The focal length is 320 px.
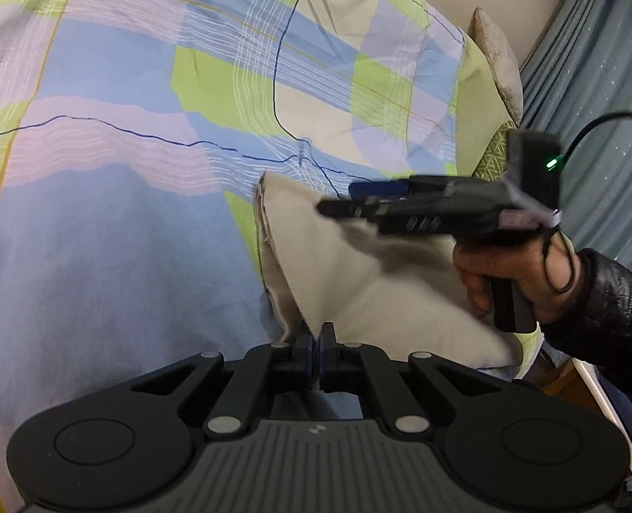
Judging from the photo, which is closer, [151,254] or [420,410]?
[420,410]

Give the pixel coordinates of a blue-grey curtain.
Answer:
[597, 106]

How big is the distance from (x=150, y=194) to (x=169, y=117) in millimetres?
144

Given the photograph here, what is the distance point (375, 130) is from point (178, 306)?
58.4cm

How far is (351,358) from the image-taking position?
105 millimetres

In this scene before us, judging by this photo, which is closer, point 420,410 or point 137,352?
point 420,410

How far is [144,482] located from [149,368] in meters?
0.075

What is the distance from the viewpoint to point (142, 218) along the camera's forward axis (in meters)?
0.157

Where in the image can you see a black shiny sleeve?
[619, 315]

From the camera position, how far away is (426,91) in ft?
2.203

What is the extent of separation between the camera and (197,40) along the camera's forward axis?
0.343 m

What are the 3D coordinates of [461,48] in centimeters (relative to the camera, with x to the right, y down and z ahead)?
(40.8, -58.5, 68.8)

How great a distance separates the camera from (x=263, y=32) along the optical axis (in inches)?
16.13

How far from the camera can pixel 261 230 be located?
21.2cm

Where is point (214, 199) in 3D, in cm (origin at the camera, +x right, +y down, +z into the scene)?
(-7.1, -4.0, 21.4)

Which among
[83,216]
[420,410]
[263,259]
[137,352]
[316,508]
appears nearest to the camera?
[316,508]

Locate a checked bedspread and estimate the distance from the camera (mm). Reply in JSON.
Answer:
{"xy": [119, 158], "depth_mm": 174}

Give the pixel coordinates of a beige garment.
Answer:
(362, 286)

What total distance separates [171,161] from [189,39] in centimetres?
25.7

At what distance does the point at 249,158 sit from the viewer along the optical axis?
0.291 meters

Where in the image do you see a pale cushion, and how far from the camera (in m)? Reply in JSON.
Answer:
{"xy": [496, 59], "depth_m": 0.963}

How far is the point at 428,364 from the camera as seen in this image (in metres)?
0.087
